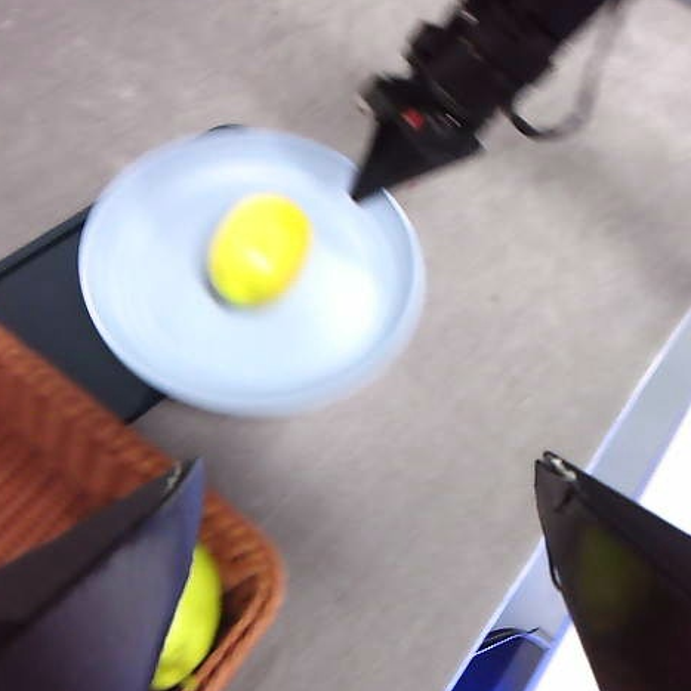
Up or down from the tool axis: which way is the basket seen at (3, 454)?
Down.
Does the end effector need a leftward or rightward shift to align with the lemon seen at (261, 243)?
Left.
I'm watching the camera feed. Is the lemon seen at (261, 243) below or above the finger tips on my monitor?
Above.
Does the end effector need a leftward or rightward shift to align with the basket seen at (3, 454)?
Left.
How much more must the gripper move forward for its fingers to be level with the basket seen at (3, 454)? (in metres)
0.265 m.
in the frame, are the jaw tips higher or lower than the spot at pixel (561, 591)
Higher.
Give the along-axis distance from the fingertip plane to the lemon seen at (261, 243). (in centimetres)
31.2 cm.
